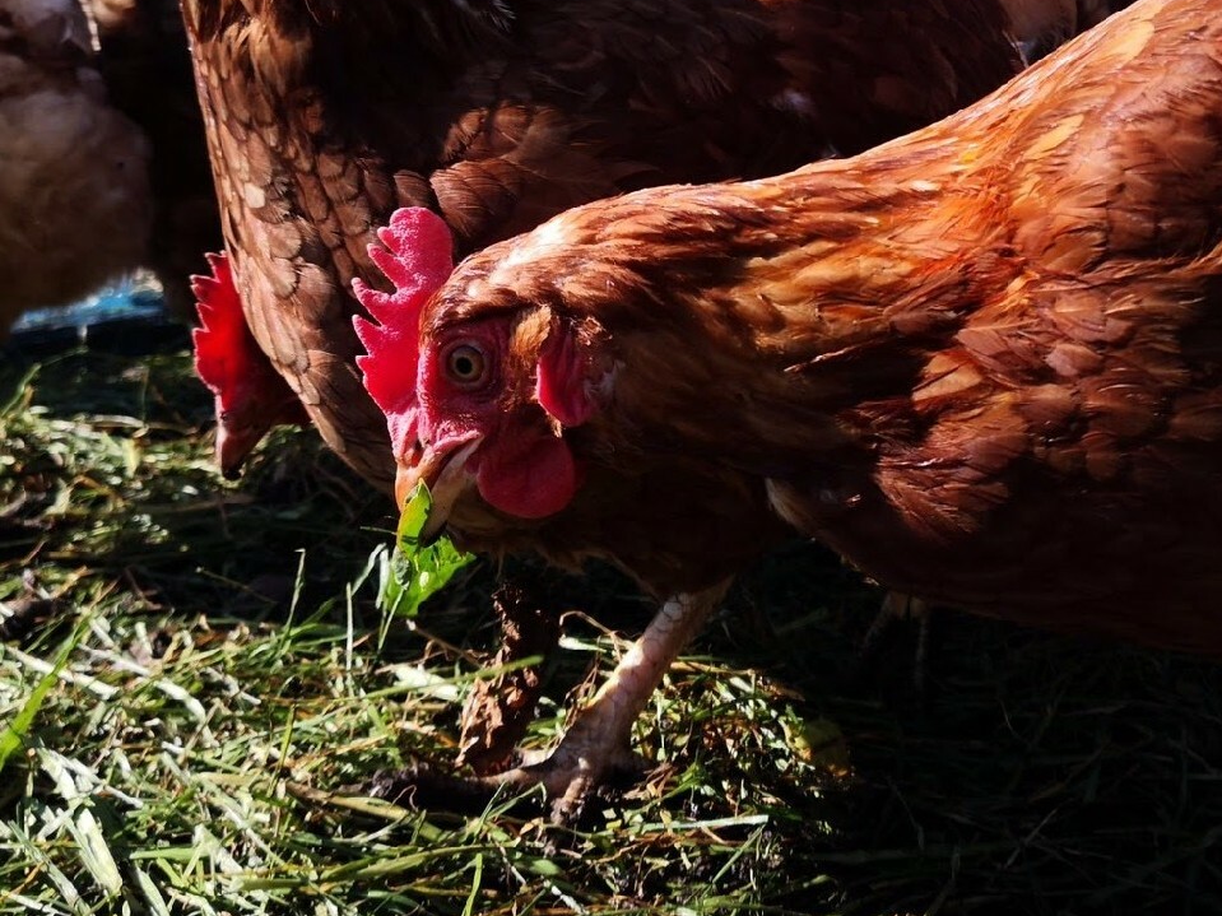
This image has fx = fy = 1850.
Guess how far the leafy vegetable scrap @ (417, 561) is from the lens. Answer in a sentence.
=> Measured from the camera, the leafy vegetable scrap @ (417, 561) is 0.483 meters away.
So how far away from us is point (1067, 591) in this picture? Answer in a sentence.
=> The camera is separated from point (1067, 591) by 0.428 meters.
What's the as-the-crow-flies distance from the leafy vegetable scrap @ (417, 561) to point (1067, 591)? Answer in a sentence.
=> Measured in 3D, the distance from the leafy vegetable scrap @ (417, 561) to point (1067, 591) is 0.167 meters.
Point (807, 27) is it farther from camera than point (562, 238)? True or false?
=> True.
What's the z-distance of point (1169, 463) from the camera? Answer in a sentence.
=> The distance between the camera and point (1169, 463) comes out to 0.411 meters.
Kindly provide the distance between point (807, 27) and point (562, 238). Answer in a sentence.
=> Point (807, 27) and point (562, 238) are 0.147 meters apart.
